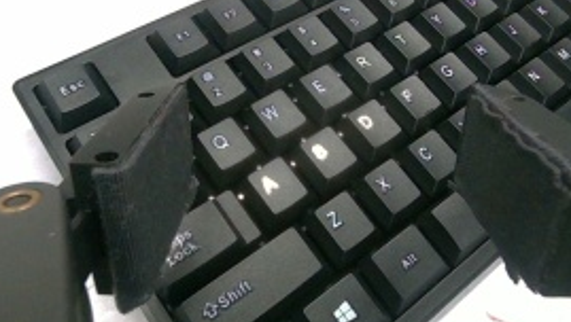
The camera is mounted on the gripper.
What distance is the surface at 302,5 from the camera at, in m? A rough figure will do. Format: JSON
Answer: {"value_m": 0.17}
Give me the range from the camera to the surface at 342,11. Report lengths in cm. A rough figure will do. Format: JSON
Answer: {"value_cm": 17}
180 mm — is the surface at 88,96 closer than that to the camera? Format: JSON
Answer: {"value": true}
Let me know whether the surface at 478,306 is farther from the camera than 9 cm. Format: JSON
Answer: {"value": true}
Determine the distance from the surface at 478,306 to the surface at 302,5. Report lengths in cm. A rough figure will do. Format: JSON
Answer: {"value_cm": 12}
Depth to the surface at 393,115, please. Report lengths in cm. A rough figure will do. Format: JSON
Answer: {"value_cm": 15}
